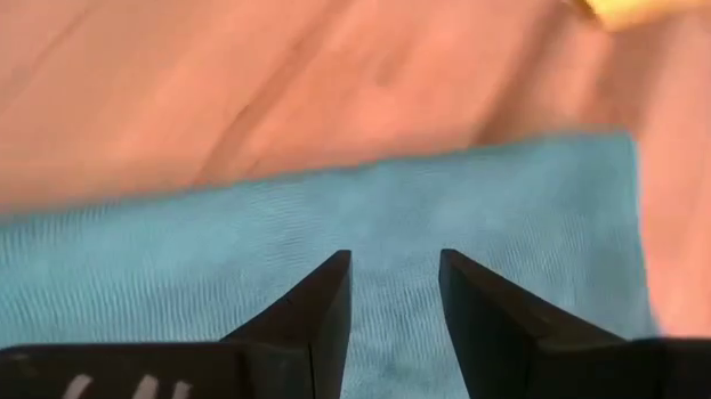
Could you check if the point at [473, 375] is closer to the camera than 60 millimetres? True or false? -> false
I'd like the distance from the camera to the point at [320, 310]. -> 68 millimetres
What's the depth to the point at [451, 14]? -> 197 millimetres
Tell me how far into the scene the point at [403, 307] sits, measured from the camera. -> 161 millimetres
what depth is the point at [212, 211] at -> 150 millimetres
